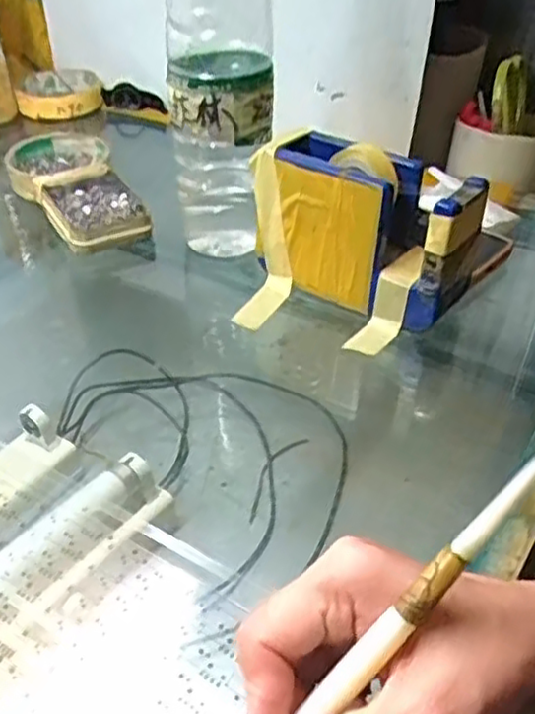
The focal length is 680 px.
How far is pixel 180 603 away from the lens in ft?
0.88

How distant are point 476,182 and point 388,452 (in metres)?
0.24

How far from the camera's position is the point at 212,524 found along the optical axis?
522 millimetres

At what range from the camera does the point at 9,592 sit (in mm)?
274

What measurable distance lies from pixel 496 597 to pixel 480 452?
1.278 ft

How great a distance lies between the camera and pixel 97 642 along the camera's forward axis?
25.4 cm

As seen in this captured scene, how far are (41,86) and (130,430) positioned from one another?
1.382 ft

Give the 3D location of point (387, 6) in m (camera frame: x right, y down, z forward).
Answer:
(0.088, -0.252, 0.566)

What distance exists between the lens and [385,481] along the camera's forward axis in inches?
21.70

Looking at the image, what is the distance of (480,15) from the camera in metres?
0.70

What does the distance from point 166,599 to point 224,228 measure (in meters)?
0.31

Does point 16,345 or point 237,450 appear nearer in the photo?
point 237,450

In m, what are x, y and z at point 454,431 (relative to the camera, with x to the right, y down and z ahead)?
(0.165, 0.069, 0.609)

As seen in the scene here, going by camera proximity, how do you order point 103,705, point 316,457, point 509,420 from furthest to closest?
1. point 509,420
2. point 316,457
3. point 103,705

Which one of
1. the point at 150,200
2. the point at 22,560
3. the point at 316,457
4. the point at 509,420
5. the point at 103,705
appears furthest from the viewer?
the point at 150,200

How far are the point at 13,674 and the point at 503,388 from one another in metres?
0.54

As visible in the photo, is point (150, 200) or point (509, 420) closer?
point (509, 420)

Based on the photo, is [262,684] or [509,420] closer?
[262,684]

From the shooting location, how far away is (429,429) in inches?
23.65

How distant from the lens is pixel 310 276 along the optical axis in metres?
0.46

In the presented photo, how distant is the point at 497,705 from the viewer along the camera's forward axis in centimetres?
19.0

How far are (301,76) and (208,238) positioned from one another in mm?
218

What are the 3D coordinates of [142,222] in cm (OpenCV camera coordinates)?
(-9.2, -9.3, 52.2)
